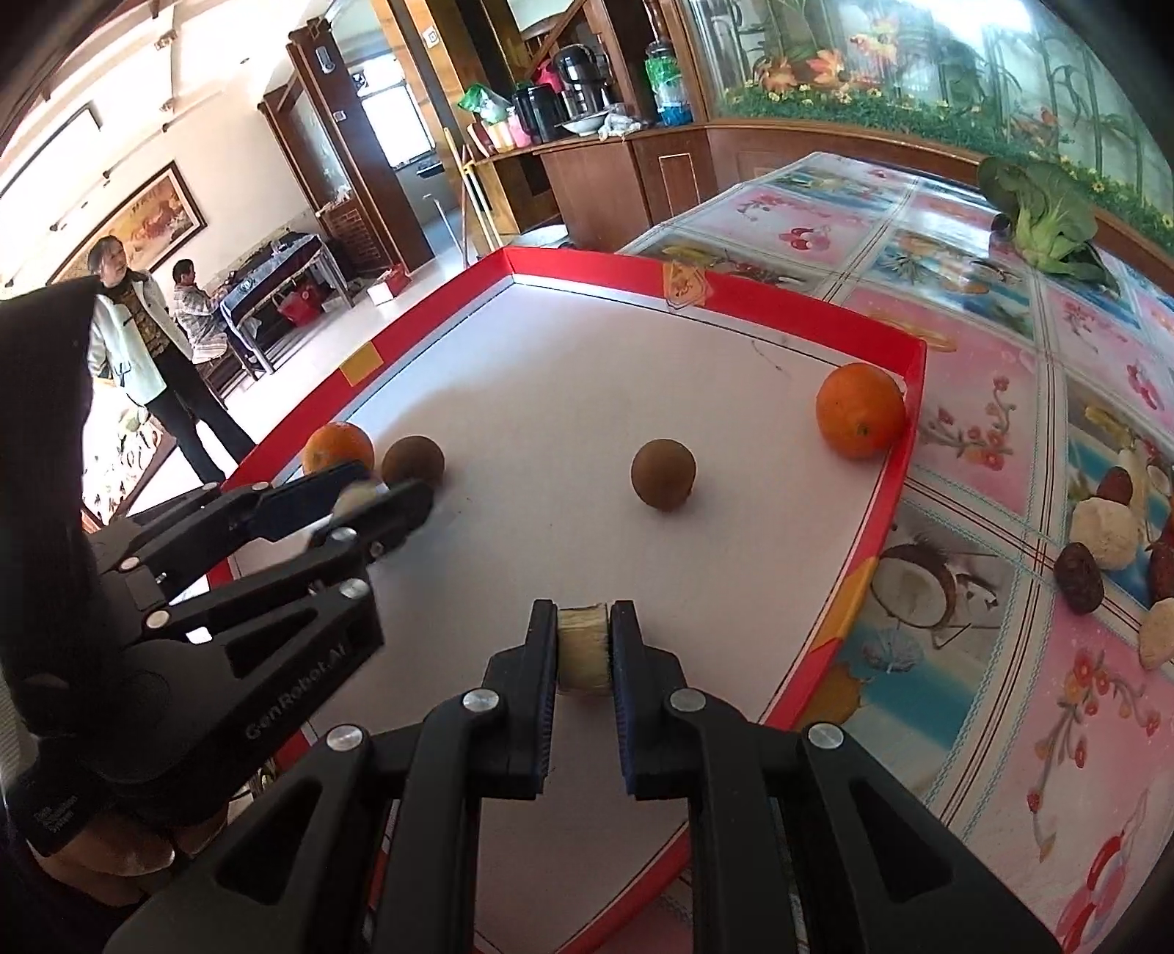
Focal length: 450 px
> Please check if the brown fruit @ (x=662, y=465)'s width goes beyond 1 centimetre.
yes
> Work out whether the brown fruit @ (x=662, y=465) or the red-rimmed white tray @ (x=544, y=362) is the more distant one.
The farther one is the red-rimmed white tray.
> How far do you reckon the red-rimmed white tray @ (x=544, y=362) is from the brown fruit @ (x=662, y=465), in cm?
The distance is about 10.8 centimetres.
